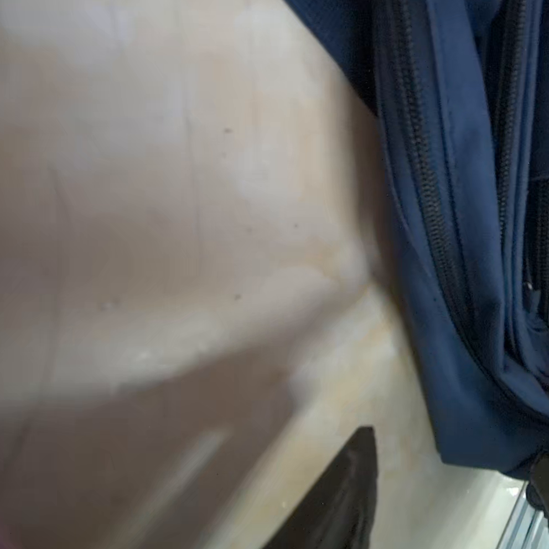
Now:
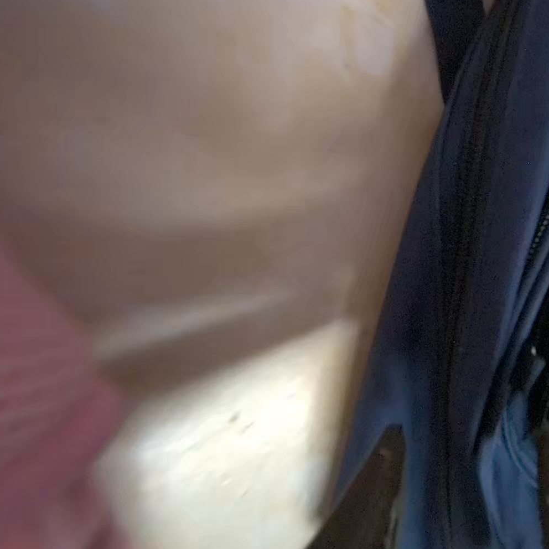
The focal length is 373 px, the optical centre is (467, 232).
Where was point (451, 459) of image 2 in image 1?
moved
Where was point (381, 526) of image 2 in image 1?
on the gripper
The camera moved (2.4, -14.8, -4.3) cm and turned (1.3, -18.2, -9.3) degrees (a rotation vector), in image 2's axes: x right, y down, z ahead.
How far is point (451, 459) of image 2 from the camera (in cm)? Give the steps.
Same point in image 1: it moved, so can't triangulate
Depth by eye: about 10.5 cm
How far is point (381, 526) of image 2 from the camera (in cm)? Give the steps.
Same point in image 1: it moves with the camera, so can't triangulate
Depth by eye: about 6.8 cm
